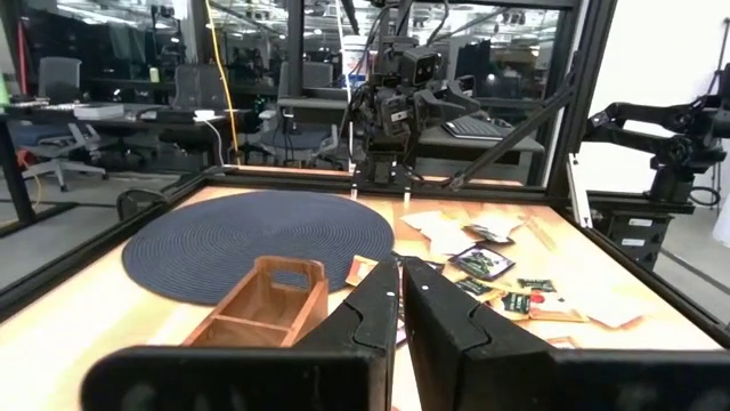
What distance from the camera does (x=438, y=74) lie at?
0.595 meters

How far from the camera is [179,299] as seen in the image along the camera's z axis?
39.8cm

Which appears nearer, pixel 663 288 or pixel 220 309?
pixel 220 309

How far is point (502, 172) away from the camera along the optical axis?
0.937 metres

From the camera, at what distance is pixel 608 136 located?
811 millimetres

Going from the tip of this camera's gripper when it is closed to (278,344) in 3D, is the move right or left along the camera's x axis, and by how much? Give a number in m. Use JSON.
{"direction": "left", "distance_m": 0.081}

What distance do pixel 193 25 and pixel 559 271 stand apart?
375.8cm

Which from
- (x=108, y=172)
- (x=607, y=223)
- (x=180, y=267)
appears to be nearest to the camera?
(x=180, y=267)

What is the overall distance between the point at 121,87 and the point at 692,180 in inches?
156.31

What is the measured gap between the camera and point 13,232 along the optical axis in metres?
2.359

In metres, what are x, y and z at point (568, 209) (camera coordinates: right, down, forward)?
(0.403, 0.000, 0.740)

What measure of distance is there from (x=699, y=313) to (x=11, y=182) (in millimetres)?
3421

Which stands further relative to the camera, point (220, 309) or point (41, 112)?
point (41, 112)

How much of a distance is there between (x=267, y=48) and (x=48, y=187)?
225.0 cm

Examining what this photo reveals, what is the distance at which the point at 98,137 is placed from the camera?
11.148 ft

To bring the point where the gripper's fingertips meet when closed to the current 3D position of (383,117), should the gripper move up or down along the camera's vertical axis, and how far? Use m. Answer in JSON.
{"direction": "up", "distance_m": 0.157}

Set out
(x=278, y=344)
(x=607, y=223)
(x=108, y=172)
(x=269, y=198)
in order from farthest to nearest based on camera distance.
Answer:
1. (x=108, y=172)
2. (x=607, y=223)
3. (x=269, y=198)
4. (x=278, y=344)

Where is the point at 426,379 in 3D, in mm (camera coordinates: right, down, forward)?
(13, 38, 82)

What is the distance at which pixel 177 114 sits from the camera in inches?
76.25

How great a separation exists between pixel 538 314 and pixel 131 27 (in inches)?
161.38

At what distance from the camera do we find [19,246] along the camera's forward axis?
2203 millimetres

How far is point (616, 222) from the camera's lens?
0.764 m

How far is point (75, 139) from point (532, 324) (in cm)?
407.1

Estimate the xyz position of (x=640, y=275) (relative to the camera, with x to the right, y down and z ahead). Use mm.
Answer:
(372, 90, 500)

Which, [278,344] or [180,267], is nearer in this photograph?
[278,344]

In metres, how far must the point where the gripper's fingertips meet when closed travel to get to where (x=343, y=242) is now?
0.441

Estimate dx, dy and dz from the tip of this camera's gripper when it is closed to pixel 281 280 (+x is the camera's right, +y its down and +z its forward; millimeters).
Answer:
(-103, 57, 286)
